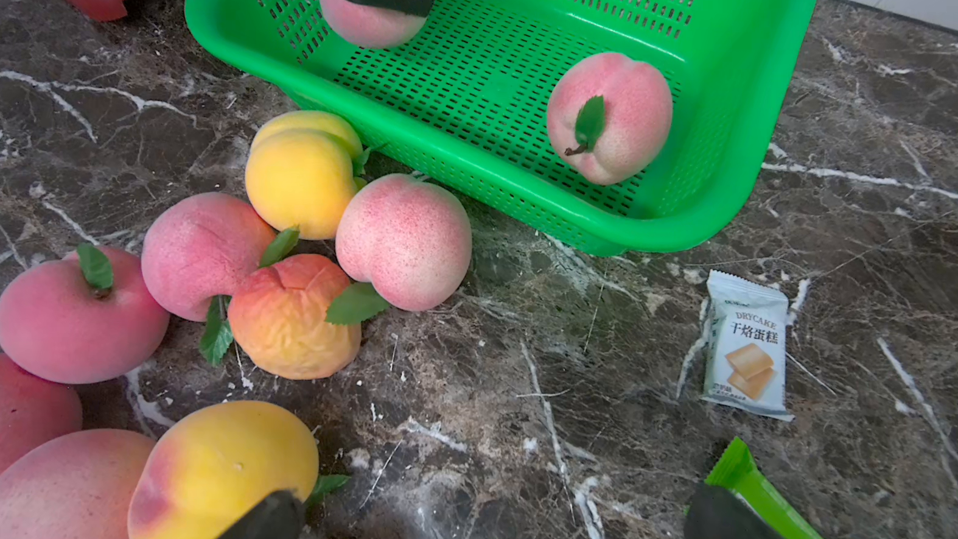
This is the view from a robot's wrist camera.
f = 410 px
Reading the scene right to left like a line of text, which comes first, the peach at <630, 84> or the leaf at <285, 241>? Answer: The peach.
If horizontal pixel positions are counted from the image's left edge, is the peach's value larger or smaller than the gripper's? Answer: Larger.
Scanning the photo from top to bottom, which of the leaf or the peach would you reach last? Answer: The leaf.
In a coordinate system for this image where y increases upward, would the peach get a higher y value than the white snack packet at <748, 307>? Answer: Yes.
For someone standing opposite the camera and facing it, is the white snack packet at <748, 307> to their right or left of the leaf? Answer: Left.
